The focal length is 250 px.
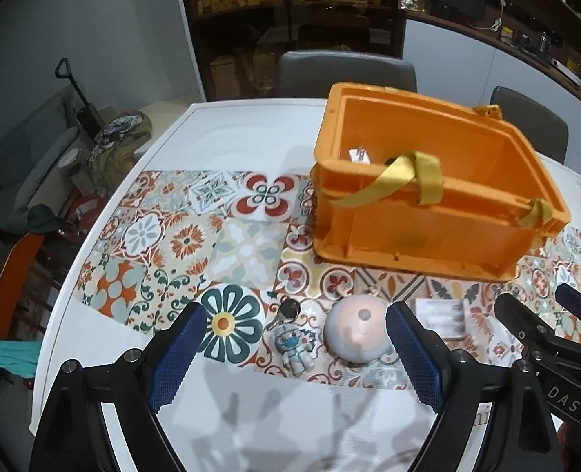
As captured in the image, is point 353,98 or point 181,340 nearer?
point 181,340

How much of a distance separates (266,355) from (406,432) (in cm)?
17.5

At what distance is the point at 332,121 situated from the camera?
0.226 m

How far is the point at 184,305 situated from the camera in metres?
0.280

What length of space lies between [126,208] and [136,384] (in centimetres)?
43.3

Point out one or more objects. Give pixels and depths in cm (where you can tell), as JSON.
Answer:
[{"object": "small figure keyring", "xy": [293, 347]}, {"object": "patterned tile mat", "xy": [185, 241], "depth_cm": 33.6}, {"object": "pale round ball", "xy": [357, 335], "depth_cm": 21.8}]

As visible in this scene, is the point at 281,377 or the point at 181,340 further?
the point at 281,377

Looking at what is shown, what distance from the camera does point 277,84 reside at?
0.574 m

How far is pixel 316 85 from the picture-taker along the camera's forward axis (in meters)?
0.564

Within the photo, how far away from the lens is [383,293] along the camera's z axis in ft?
0.891

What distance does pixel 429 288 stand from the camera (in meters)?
0.268

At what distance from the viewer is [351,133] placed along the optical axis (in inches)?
13.13

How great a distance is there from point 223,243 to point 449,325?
0.990ft

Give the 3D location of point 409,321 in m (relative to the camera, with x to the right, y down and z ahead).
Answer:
(0.049, 0.035, 0.091)

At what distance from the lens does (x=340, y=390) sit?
0.705 feet

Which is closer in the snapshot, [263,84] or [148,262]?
[148,262]

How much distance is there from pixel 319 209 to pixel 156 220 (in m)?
0.263

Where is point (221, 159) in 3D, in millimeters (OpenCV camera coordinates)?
(-130, -143, 441)
